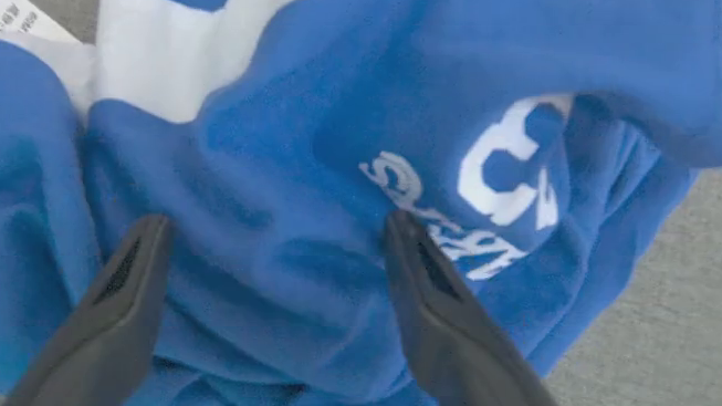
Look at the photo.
Looking at this photo, what's the depth of the surface at (708, 392)? A rough figure will do. 18 cm.
Answer this for the image: the surface at (41, 393) closer to the camera than the surface at (263, 362)? True or false? True.
Compute the depth of the surface at (210, 276) in camera coordinates. A rough figure will do. 11 cm.
What's the distance from my viewpoint to the surface at (167, 238)? A rough figure will do. 10 cm.
I'd like the distance from the camera to the surface at (660, 298). A rough figure will do. 18 cm.
